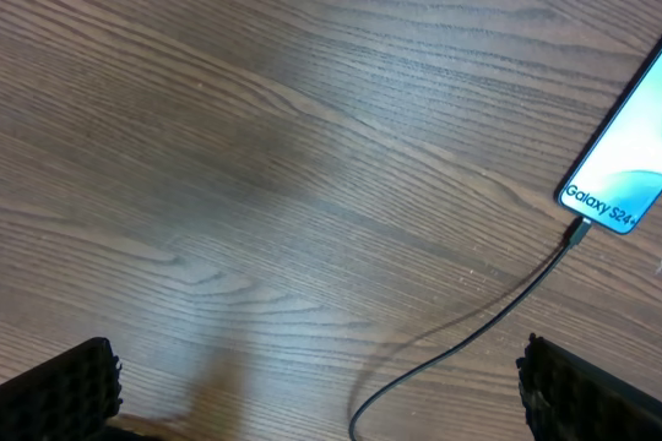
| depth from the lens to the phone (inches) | 12.2 |
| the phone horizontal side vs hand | right |
